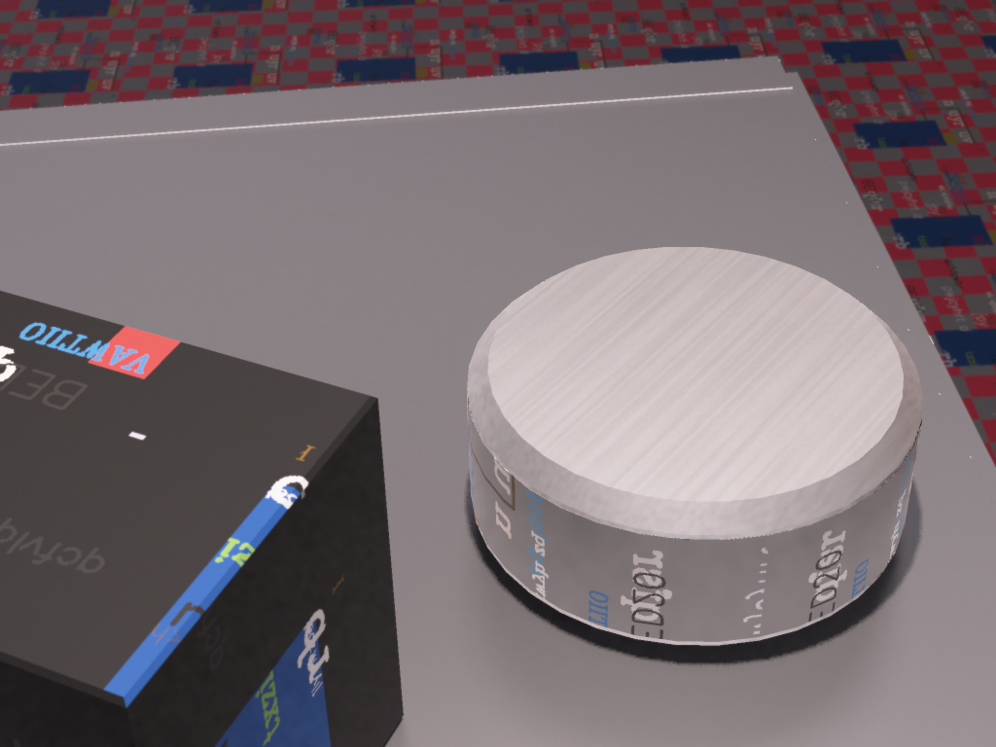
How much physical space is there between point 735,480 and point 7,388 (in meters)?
0.122

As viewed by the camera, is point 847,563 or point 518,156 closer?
point 847,563

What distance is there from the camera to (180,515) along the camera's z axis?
0.794 feet

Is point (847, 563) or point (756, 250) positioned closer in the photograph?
point (847, 563)

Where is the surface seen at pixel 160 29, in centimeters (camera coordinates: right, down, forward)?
(-58.1, -59.1, 302.2)

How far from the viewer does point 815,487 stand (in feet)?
0.987

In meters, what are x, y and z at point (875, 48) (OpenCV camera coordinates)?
(0.627, -0.540, 2.918)

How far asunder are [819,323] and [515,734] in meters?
0.099

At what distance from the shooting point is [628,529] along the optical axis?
0.983 ft

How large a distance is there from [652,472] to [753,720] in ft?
0.153

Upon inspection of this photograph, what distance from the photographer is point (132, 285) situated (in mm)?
412

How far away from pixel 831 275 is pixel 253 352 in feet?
0.442

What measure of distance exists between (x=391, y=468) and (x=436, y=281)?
0.066 metres

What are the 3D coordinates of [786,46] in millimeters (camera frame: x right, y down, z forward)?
(481, -546, 2929)

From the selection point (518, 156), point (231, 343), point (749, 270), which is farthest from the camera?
point (518, 156)

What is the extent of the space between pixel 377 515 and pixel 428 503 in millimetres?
77

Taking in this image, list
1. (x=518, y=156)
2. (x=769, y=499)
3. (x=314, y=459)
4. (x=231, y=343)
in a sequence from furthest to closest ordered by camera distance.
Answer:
1. (x=518, y=156)
2. (x=231, y=343)
3. (x=769, y=499)
4. (x=314, y=459)

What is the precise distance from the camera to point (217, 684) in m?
0.237

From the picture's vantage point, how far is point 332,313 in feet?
1.318

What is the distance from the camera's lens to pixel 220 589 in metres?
0.231

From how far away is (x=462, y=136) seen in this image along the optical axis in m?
0.463

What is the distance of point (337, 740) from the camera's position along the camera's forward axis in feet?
0.925

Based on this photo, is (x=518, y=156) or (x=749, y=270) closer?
(x=749, y=270)
